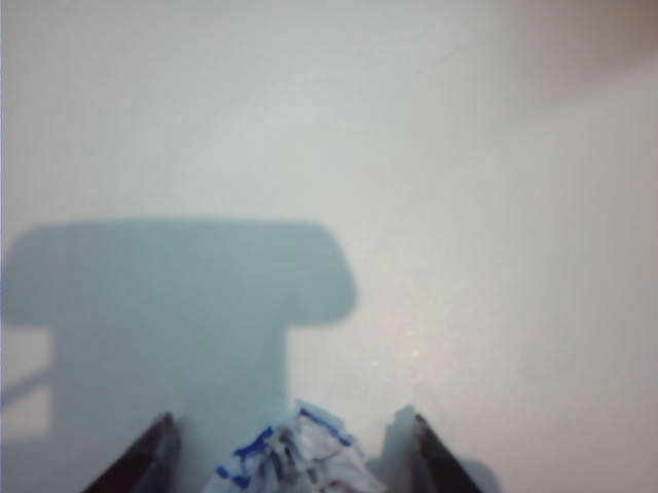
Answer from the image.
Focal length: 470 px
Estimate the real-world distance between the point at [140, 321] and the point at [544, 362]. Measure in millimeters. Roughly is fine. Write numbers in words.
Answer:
Ninety-six millimetres.
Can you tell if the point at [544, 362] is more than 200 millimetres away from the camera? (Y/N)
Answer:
N.
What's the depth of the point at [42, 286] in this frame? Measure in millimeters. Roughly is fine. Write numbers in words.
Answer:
One hundred eleven millimetres.
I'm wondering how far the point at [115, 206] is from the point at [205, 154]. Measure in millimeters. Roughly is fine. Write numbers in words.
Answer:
Twenty-five millimetres.
